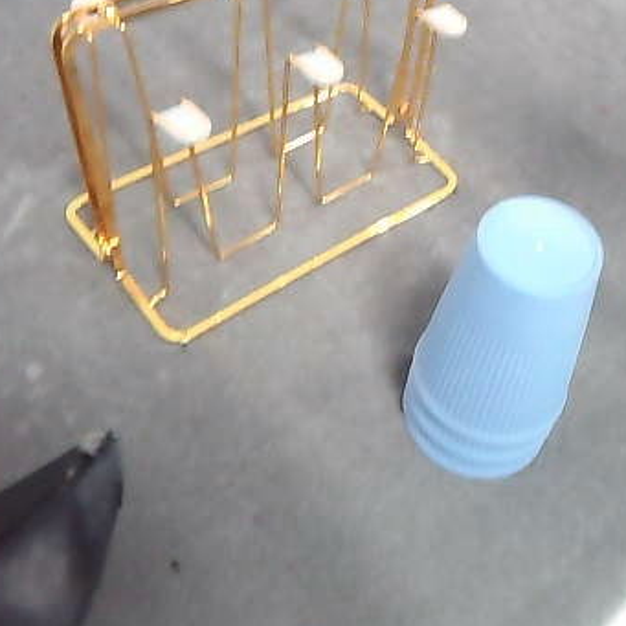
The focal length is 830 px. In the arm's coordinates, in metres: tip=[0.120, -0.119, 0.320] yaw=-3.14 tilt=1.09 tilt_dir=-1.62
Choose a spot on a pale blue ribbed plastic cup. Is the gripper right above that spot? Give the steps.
Pale blue ribbed plastic cup: pixel (498, 347)
Where the gripper would land: below the picture
Offset right in the picture ~ 0.064 m
Offset up in the picture ~ 0.161 m
Picture right, in the arm's axes = (cos(yaw), sin(yaw)) = (cos(-3.14), sin(-3.14)) = (-1.000, -0.002)
Picture up, in the arm's axes = (-sin(yaw), cos(yaw)) = (0.002, -1.000)
Move = offset right * picture right + offset up * picture up = 0.064 * (-1.000, -0.002) + 0.161 * (0.002, -1.000) = (-0.064, -0.161) m
Goal = tip + move = (0.120, -0.119) + (-0.064, -0.161) = (0.056, -0.280) m
Length of the move = sqrt((-0.064)**2 + (-0.161)**2) = 0.173 m
Lined up (within 0.02 m)? 0.173 >= 0.02, so no
